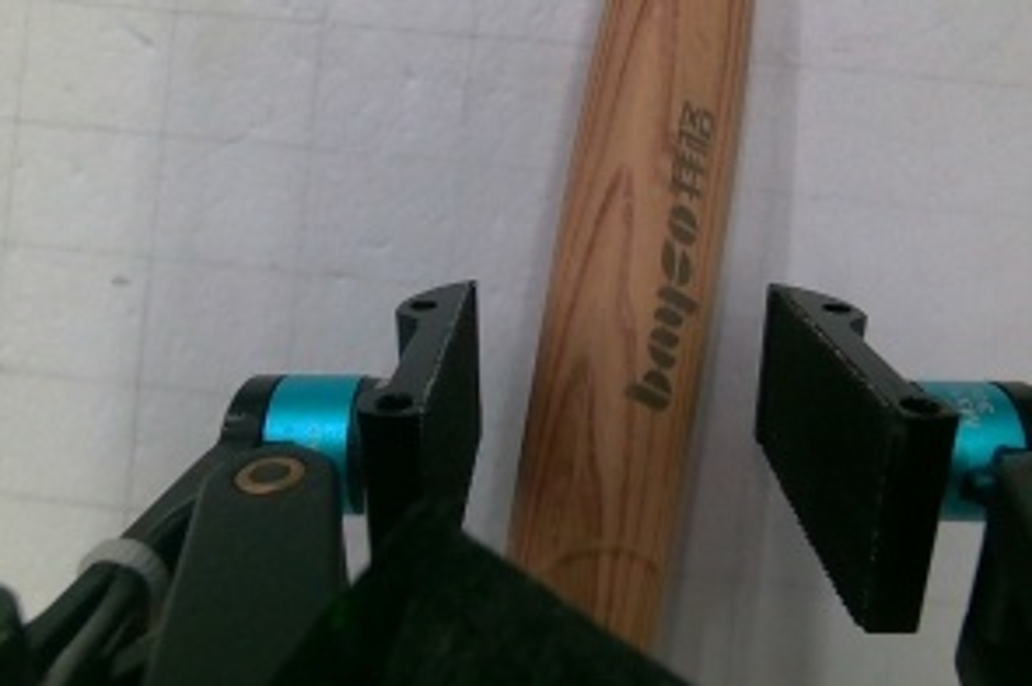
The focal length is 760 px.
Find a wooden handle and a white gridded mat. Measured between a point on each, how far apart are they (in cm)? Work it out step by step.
Wooden handle: at (648, 264), depth ~ 10.4 cm
White gridded mat: at (124, 152), depth ~ 11.8 cm
Offset in the image plane ~ 8.2 cm
Depth offset = 11.8 - 10.4 = 1.4 cm
Straight-line distance = sqrt(offset in the image plane**2 + depth offset**2) = sqrt(8.2**2 + 1.4**2) = 8.3 cm
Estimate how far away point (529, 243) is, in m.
0.115
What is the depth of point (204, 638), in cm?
4.9
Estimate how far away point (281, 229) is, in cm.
11.7
